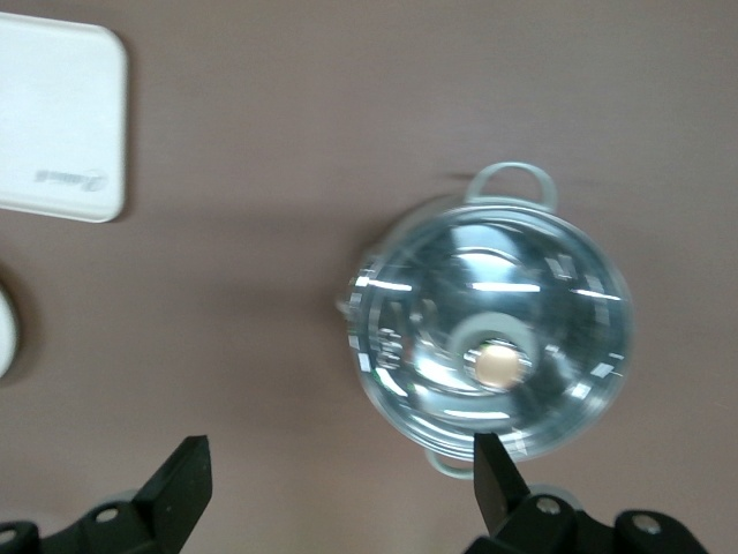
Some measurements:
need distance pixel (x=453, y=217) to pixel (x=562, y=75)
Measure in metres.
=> They're about 0.215 metres apart.
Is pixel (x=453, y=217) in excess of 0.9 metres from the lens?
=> No.
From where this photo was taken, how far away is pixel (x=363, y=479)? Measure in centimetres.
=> Pixel (x=363, y=479) sits about 59.2 centimetres away.
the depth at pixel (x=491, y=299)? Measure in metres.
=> 0.492 metres.
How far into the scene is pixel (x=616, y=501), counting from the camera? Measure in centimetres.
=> Depth: 56.0 centimetres.
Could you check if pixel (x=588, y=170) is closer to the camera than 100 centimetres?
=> Yes.
